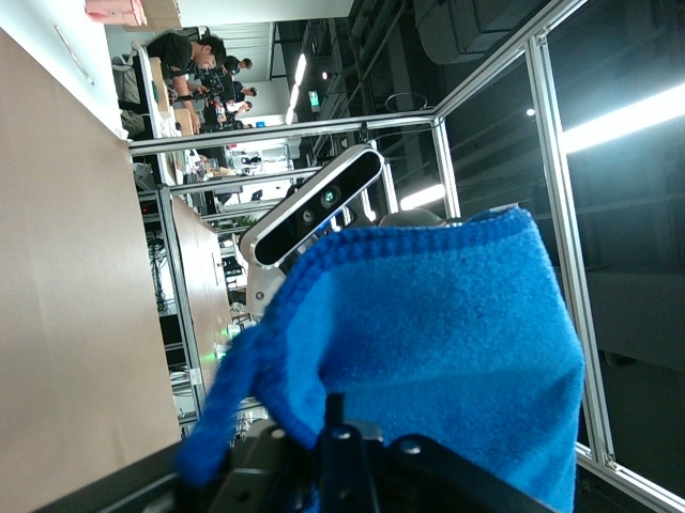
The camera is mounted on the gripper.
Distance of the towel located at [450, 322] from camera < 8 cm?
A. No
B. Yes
A
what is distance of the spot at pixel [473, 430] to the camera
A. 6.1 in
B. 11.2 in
A
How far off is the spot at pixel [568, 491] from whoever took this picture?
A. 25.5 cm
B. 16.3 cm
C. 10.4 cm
B
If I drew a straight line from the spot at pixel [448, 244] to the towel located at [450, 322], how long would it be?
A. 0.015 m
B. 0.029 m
B
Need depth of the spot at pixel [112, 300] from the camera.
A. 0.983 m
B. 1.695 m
A
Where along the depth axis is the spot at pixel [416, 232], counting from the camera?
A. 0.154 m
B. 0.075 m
A
